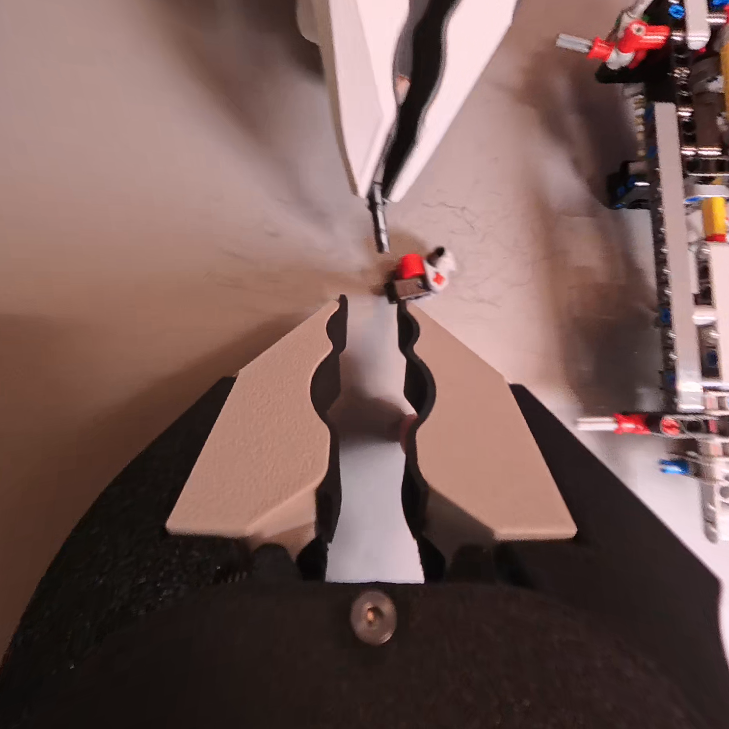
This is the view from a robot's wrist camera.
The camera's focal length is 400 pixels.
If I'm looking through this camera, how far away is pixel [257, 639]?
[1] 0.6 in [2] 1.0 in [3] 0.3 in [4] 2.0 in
4
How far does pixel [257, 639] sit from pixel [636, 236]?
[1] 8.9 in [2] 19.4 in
1
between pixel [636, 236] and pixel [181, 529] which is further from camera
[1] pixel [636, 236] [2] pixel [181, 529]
1
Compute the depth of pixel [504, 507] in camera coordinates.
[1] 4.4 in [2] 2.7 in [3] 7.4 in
2
